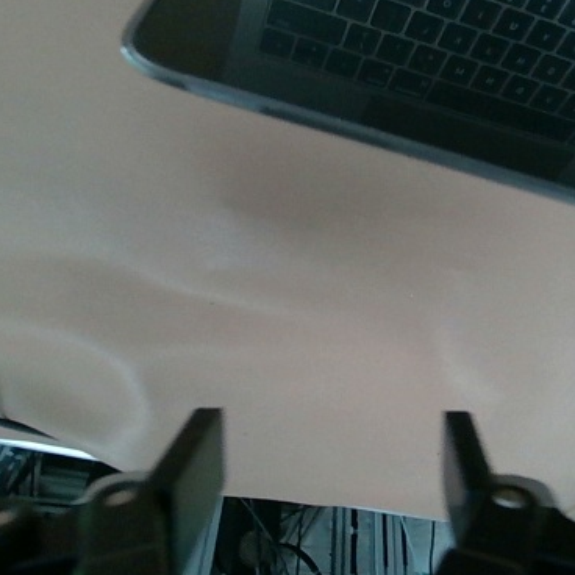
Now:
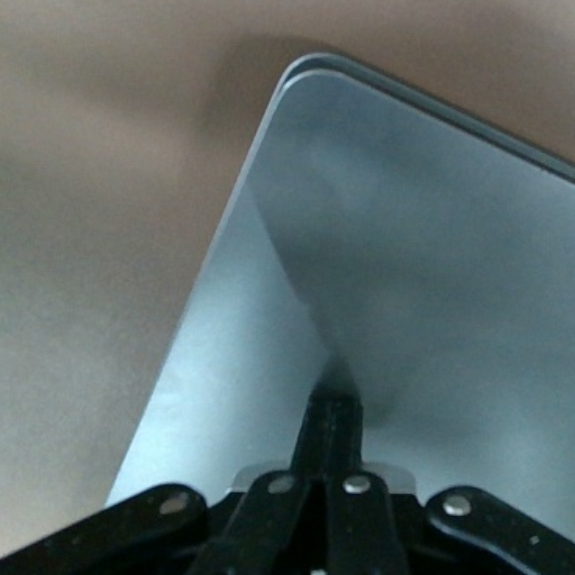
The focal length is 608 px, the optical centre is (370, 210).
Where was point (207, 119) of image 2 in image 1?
out of view
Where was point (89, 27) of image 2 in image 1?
out of view
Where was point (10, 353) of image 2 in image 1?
out of view
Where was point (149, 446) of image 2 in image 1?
out of view
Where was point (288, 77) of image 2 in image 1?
out of view
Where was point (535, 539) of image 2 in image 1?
on the gripper
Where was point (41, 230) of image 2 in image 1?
out of view
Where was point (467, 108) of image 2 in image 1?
out of view
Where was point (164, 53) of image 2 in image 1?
out of view
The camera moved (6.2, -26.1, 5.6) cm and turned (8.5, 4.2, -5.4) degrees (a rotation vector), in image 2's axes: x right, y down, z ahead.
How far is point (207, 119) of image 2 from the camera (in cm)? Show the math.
In image 1: out of view, so can't triangulate
Depth by eye: about 13.2 cm
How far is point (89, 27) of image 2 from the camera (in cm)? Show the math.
In image 1: out of view, so can't triangulate
Depth by eye: about 12.1 cm
